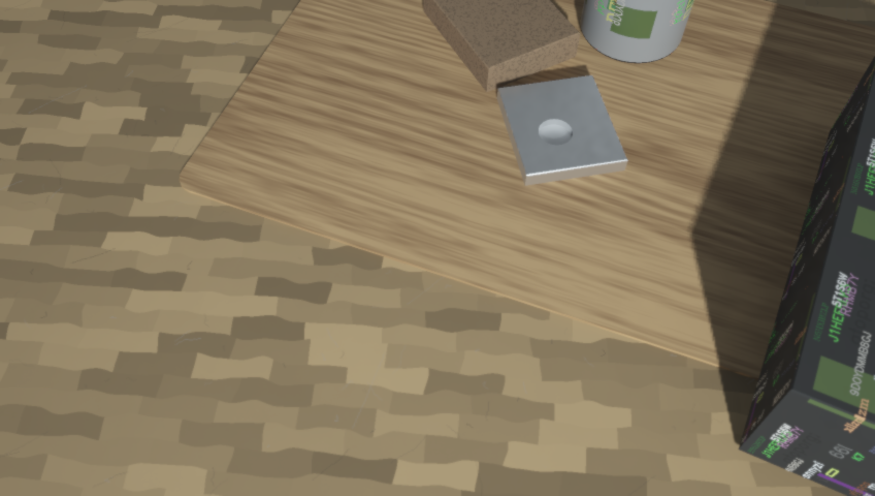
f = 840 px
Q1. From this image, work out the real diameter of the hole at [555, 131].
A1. About 2.2cm

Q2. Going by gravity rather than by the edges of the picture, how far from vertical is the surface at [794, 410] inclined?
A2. About 0 deg

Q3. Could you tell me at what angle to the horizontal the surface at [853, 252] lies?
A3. About 0 deg

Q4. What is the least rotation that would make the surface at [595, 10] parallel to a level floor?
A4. About 90 deg

